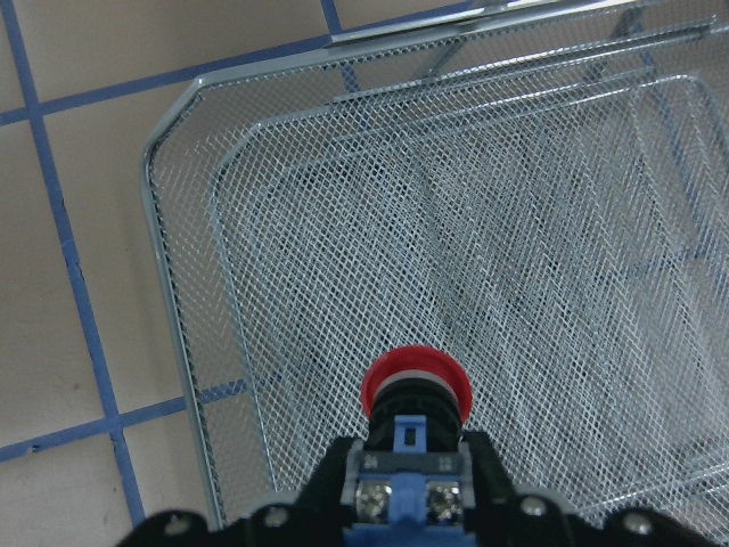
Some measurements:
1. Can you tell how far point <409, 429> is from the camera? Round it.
15 cm
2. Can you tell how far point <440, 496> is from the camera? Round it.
12 cm
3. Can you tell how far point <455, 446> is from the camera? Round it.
14 cm
